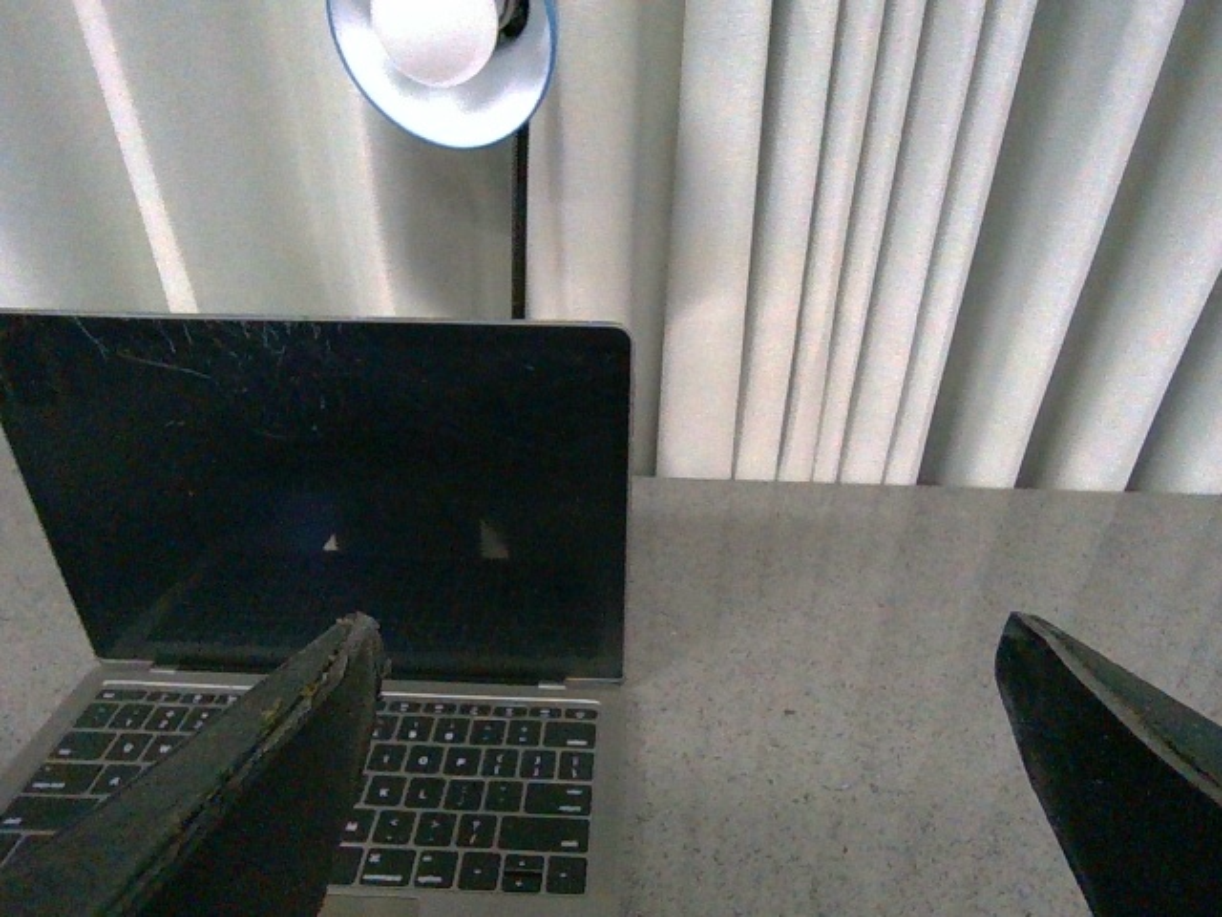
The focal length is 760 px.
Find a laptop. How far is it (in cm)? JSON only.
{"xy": [243, 482], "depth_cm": 37.0}
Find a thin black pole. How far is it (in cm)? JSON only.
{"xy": [520, 190], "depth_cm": 48.0}
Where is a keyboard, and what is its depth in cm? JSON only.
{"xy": [478, 793], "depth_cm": 36.9}
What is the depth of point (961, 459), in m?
0.65
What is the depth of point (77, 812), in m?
0.36
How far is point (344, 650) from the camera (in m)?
0.09
